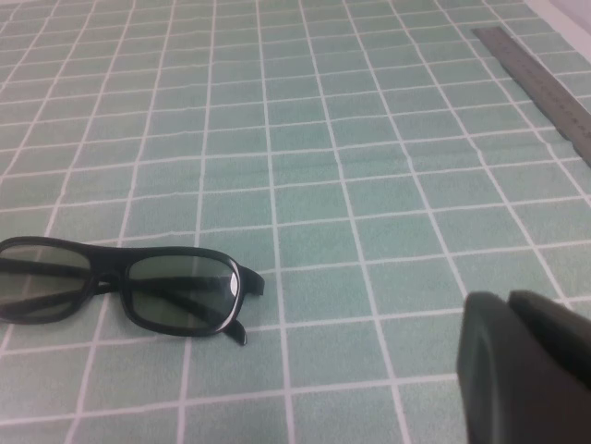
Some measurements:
Estimate the distance between the camera and point (417, 127). I need it in centimetres.
~43.4 centimetres
Check whether the distance from the camera to point (66, 111) is below 70 centimetres. Write 1 for yes and 0 for no.
1
I'm trying to figure out if point (423, 287) or point (124, 223) is closer to the camera. Which?
point (423, 287)
